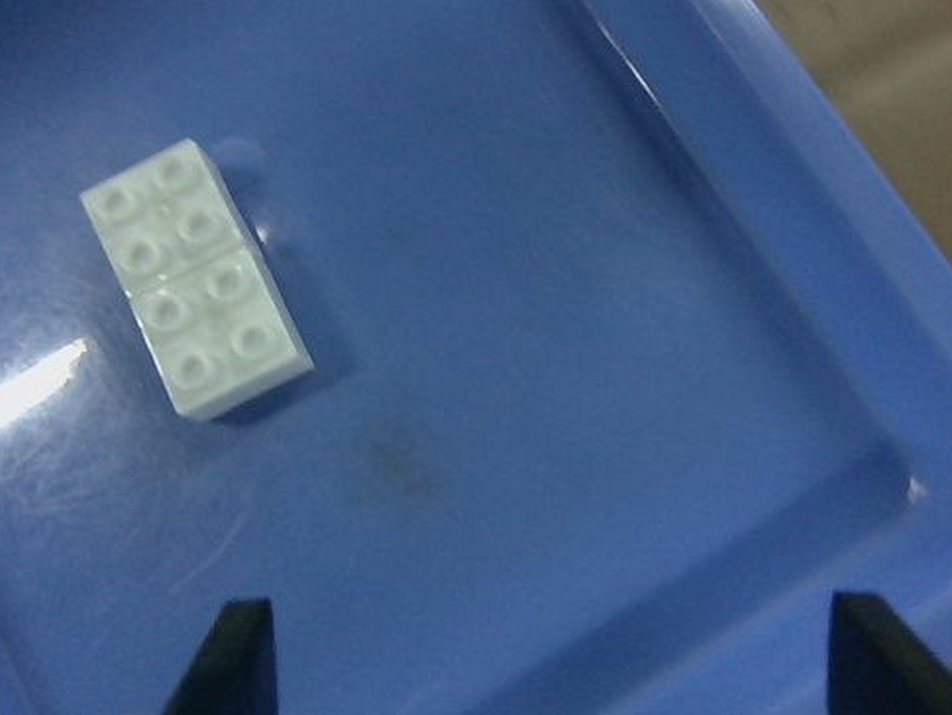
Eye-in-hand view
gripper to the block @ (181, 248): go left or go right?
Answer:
Left
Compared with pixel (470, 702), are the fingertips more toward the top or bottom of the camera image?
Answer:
Top
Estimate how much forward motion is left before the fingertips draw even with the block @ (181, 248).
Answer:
Approximately 7.4 centimetres
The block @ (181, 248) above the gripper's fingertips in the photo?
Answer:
Yes
